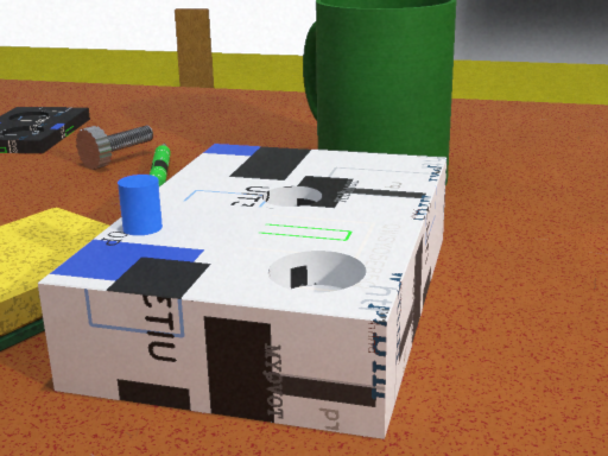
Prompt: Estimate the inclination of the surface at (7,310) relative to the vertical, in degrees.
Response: about 0 deg

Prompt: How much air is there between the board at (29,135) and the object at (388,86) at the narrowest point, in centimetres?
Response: about 19.7 cm

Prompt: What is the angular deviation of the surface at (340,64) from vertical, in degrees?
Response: about 0 deg

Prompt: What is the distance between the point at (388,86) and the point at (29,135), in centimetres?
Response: about 28.9 cm

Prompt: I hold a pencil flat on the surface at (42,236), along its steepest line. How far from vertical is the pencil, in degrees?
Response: about 90 deg

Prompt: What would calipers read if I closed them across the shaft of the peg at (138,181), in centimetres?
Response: about 1.6 cm

